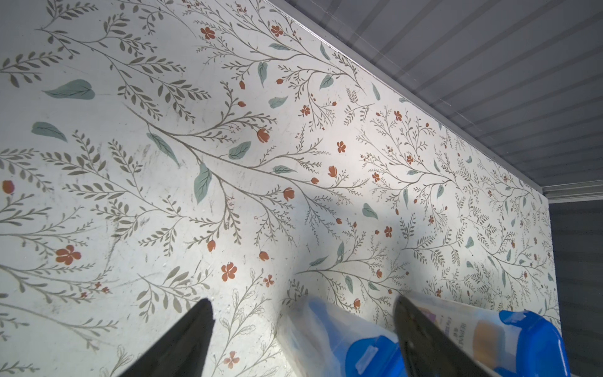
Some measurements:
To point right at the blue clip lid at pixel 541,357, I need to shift 22.3 centimeters to the right and 13.1 centimeters down.
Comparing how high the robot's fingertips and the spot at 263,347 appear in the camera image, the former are higher.
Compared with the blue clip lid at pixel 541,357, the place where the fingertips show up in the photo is higher.
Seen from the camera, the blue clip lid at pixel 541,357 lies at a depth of 19.5 centimeters.
